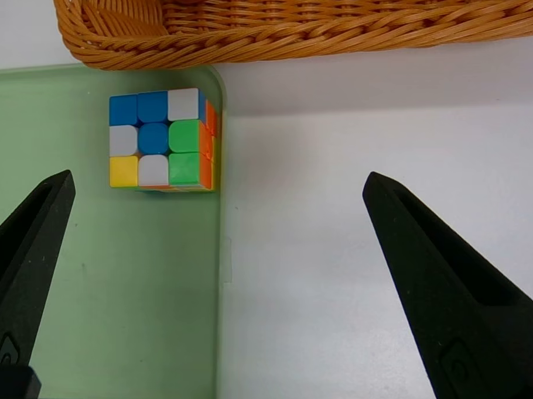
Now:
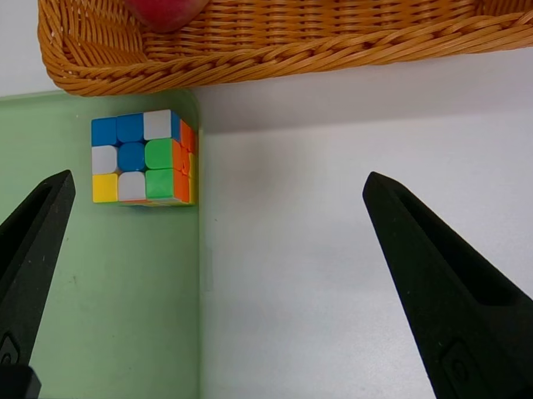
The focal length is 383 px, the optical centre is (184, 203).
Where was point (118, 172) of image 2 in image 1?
[138, 154]
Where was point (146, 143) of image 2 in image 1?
[170, 123]
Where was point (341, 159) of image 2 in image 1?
[372, 148]
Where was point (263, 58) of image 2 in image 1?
[309, 34]
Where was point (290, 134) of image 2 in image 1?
[319, 119]
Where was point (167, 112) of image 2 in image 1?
[194, 91]
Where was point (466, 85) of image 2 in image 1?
[510, 72]
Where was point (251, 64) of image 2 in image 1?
[294, 40]
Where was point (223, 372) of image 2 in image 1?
[240, 367]
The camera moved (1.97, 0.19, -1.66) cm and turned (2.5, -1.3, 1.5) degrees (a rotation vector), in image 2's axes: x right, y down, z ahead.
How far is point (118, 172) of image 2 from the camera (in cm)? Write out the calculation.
In image 1: (138, 154)
Lens distortion: small
Corrected for the turn = (138, 154) rotated by (-2.5, 1.3, -1.5) degrees = (146, 172)
Shift in x = 146 - 118 = 28 px
Pixels from centre = 146 - 184 = -38 px
Depth = (focal length * move right - pixels from centre * move ahead) / shift = (383 * 1.97 - (-38) * (-1.66)) / 28 = (754.51 - 63.08) / 28 = 691.43 / 28 = 24.7 cm
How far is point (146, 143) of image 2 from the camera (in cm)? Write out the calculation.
In image 1: (170, 123)
Lens distortion: small
Corrected for the turn = (170, 123) rotated by (-2.5, 1.3, -1.5) degrees = (177, 141)
Shift in x = 177 - 146 = 31 px
Pixels from centre = 177 - 184 = -7 px
Depth = (focal length * move right - pixels from centre * move ahead) / shift = (383 * 1.97 - (-7) * (-1.66)) / 31 = (754.51 - 11.62) / 31 = 742.89 / 31 = 24.0 cm
